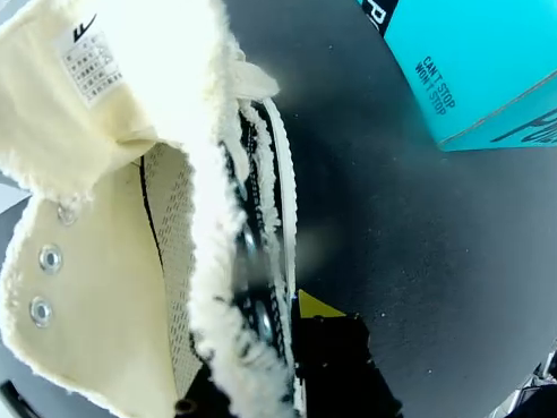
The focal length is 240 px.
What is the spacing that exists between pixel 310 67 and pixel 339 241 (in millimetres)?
132

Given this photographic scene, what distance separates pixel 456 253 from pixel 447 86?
127mm

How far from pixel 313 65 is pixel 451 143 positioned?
124mm

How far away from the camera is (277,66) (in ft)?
0.523

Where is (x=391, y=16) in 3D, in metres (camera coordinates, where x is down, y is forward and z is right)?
(-0.174, 0.143, 0.098)

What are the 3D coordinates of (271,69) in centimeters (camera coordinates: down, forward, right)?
(-10.5, 15.9, -0.7)

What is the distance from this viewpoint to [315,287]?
13.9 centimetres

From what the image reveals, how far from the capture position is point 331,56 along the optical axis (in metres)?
0.164

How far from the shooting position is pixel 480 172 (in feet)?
0.519

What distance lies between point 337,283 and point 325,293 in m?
0.010

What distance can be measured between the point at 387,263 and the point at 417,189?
0.058 metres

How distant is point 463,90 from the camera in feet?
0.352

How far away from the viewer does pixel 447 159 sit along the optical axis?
0.515 feet

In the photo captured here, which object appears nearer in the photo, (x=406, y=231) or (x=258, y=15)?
(x=406, y=231)

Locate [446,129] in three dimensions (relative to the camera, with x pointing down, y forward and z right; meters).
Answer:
(-0.059, 0.137, 0.124)

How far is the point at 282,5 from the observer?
0.564ft

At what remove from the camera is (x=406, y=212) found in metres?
0.149

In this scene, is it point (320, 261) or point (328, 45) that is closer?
point (320, 261)

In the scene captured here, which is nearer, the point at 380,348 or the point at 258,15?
the point at 380,348

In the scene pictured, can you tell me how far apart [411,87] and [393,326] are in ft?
0.625

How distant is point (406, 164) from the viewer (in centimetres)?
15.4
